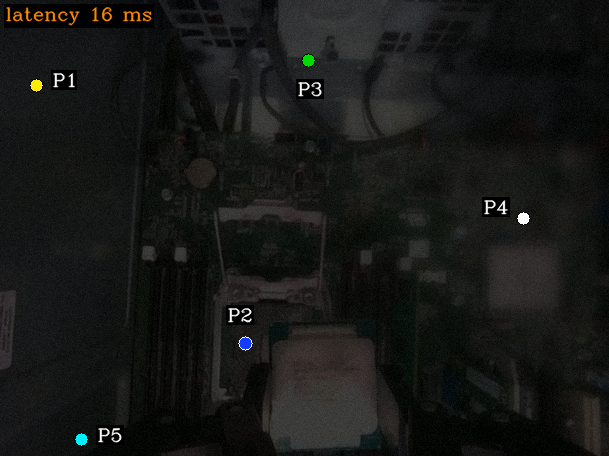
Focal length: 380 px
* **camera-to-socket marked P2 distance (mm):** 242
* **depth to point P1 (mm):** 152
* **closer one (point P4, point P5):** point P5
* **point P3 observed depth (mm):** 177
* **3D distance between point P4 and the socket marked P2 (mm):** 200
